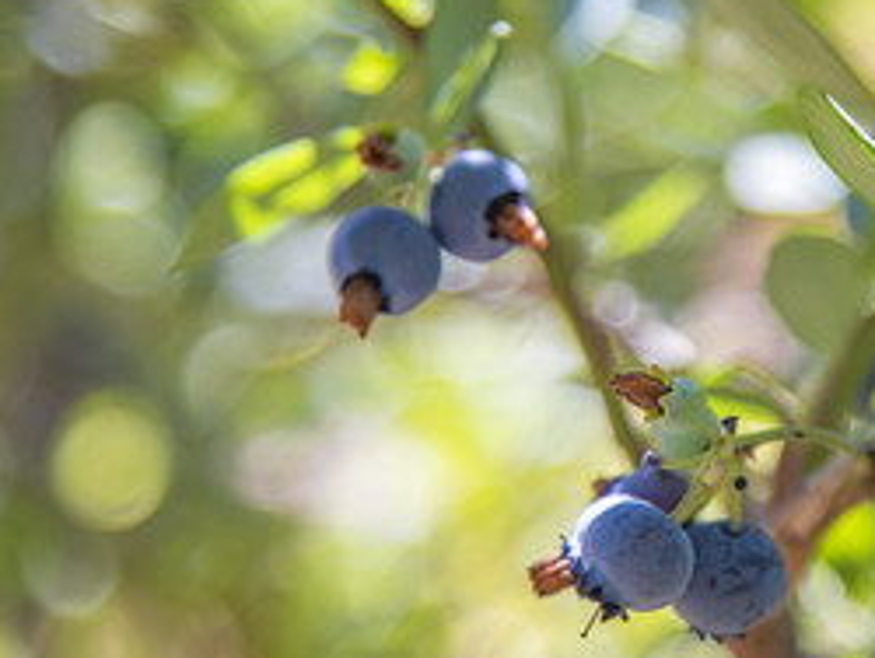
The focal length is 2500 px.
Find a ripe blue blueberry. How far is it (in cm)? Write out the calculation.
Pixel: (624, 558)
Edge pixels: (533, 568), (691, 554)
Size in pixels = sqrt((691 - 533)^2 + (568 - 554)^2) = 159 px
Actual size ≈ 1.8 cm
Distance from the camera = focal length * actual size / size in pixels = 2500 * 1.8 / 159 = 28.3 cm
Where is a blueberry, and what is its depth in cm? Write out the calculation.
Pixel: (383, 264)
Edge pixels: (351, 323), (404, 211)
Size in pixels = sqrt((404 - 351)^2 + (323 - 211)^2) = 124 px
Actual size ≈ 1.6 cm
Distance from the camera = focal length * actual size / size in pixels = 2500 * 1.6 / 124 = 32.3 cm
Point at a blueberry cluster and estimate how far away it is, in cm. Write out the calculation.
Pixel: (666, 558)
Edge pixels: (568, 537), (785, 586)
Size in pixels = sqrt((785 - 568)^2 + (586 - 537)^2) = 222 px
Actual size ≈ 2.7 cm
Distance from the camera = focal length * actual size / size in pixels = 2500 * 2.7 / 222 = 30.4 cm
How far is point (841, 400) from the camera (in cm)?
35.7
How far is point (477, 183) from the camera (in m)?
0.324
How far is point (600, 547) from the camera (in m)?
0.291
